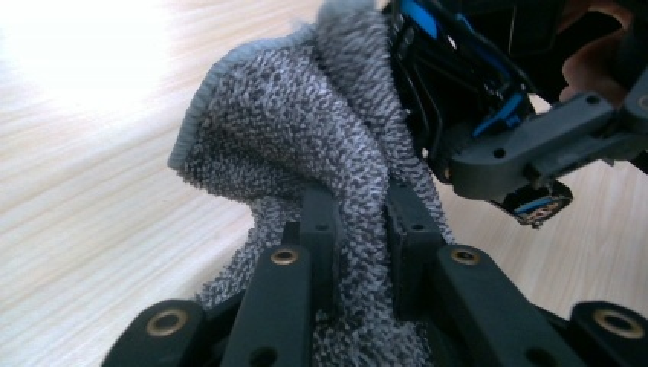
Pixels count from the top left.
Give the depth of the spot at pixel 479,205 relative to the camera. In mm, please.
279mm.
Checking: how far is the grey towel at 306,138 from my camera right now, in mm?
87mm.
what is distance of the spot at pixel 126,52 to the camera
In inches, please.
10.0in.
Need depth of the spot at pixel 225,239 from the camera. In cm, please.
19.8cm.
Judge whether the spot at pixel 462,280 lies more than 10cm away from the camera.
No.
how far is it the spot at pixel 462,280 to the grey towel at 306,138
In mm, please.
50mm.
